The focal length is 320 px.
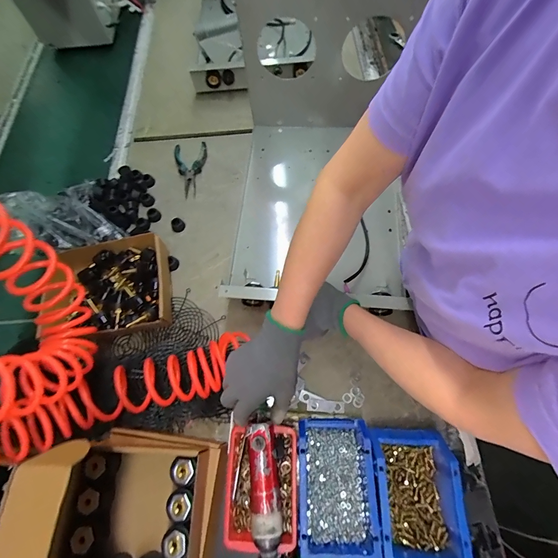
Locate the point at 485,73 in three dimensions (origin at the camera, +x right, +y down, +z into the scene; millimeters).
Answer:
(137, -136, 209)

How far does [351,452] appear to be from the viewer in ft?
1.533

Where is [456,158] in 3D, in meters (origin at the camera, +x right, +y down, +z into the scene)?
(0.135, -0.091, 0.240)

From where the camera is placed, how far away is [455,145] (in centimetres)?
23.9

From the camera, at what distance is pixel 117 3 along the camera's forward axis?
88.1 cm

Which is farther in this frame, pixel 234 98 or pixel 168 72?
pixel 168 72

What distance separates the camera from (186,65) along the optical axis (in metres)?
1.034

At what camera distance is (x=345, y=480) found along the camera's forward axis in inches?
17.68

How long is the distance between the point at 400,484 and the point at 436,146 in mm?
455

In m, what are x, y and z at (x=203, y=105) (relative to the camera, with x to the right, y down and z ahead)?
(-0.196, -0.450, 0.816)

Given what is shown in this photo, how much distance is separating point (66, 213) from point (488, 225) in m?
0.734

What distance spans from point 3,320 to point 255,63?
702 mm

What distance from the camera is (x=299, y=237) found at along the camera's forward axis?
1.263 ft

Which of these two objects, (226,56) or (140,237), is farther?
(226,56)

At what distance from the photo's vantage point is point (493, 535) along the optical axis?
0.444 meters

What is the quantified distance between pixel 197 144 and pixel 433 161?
614 millimetres

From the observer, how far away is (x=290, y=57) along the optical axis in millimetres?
812

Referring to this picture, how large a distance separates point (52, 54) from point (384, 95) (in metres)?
0.970

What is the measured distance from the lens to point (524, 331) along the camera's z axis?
20.8cm

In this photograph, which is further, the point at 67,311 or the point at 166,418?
the point at 166,418

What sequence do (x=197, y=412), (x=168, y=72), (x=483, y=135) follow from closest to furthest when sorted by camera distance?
(x=483, y=135), (x=197, y=412), (x=168, y=72)

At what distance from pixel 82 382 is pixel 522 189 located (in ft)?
1.761

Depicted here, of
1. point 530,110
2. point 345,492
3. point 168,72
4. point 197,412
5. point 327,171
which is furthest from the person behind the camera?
point 168,72
